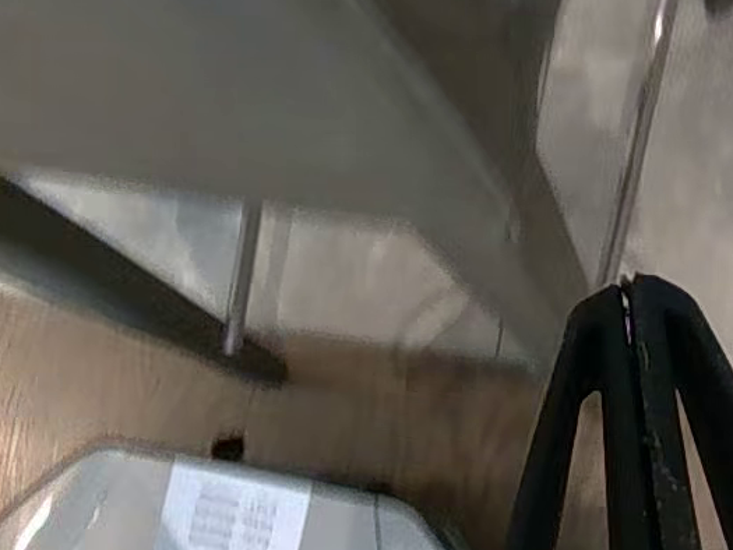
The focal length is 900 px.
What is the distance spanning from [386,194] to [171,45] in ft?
0.27

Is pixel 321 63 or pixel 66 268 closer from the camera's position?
pixel 321 63

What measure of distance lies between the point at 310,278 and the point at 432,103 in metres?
0.69

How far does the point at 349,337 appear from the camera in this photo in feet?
2.83

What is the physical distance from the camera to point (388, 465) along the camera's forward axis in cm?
81.7

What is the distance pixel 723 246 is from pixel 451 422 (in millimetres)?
291

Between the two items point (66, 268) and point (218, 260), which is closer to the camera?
point (66, 268)

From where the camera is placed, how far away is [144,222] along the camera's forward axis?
97.9 centimetres

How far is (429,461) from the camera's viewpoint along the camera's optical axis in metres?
0.80

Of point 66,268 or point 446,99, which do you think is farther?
point 66,268

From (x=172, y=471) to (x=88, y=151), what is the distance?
383 mm

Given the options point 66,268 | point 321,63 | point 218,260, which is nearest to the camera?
point 321,63

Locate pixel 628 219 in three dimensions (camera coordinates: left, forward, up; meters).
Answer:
(-0.237, 0.795, 0.051)

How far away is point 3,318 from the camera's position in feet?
3.31

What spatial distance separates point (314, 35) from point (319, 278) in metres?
0.72

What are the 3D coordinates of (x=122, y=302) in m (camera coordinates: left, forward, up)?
(0.163, 0.661, -0.020)

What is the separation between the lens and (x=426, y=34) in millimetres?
194

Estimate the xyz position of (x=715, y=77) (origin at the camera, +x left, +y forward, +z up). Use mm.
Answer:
(-320, 797, 185)

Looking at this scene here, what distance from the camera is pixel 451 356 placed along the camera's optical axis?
822 millimetres

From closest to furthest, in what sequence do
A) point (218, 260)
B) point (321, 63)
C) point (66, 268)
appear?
point (321, 63), point (66, 268), point (218, 260)

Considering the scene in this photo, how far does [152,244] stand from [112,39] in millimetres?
786

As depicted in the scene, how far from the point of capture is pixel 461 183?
0.797 ft

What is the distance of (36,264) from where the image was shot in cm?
58.9
